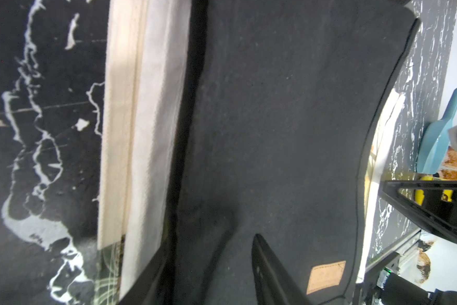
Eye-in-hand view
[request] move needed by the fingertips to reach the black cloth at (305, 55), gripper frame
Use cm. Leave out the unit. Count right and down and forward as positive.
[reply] [5.5, -8.5, 5.7]
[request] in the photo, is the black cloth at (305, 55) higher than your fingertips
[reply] yes
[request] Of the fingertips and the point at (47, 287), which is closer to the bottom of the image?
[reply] the point at (47, 287)
